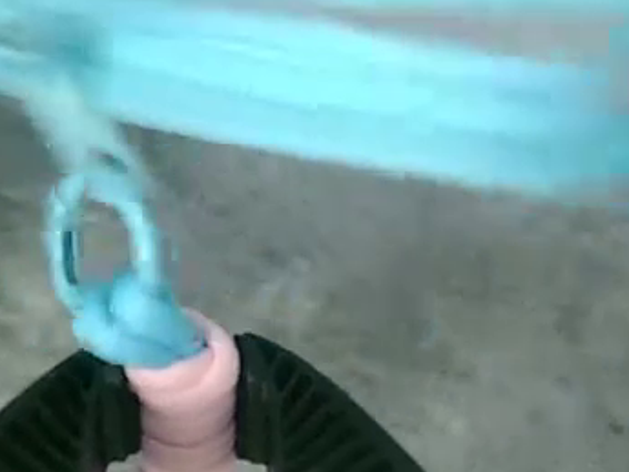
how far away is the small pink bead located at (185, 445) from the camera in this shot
Around 0.123 meters.
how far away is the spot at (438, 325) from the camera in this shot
Around 0.249 meters.
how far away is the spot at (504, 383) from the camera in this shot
Around 0.254 meters.
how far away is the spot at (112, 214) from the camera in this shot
Around 0.229 meters.
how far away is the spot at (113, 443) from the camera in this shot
Around 0.115 meters.
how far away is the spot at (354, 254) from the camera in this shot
Around 0.242 meters.
